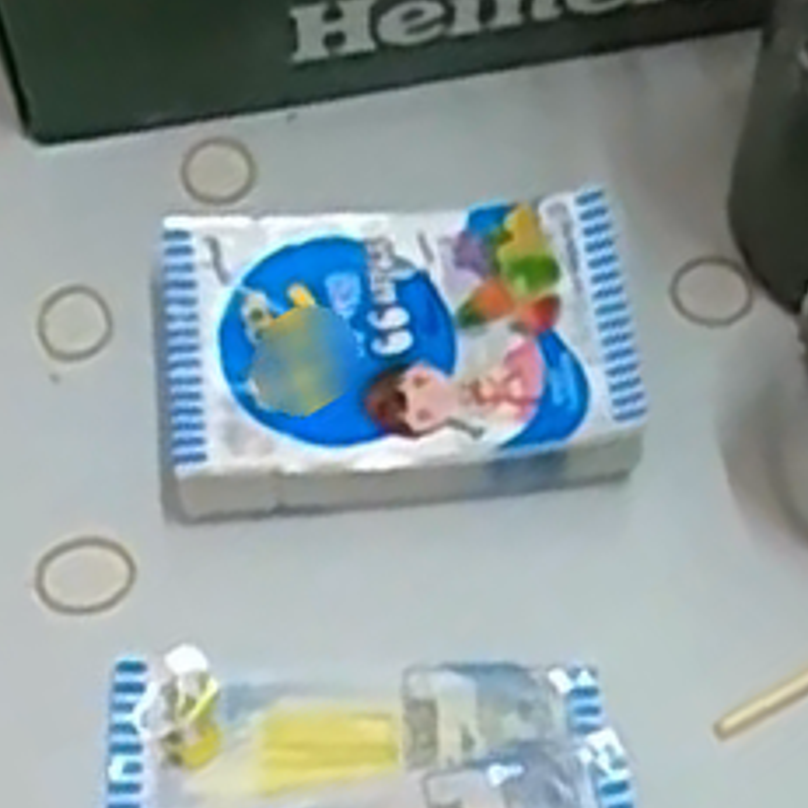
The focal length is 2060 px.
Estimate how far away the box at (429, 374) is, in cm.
47.0
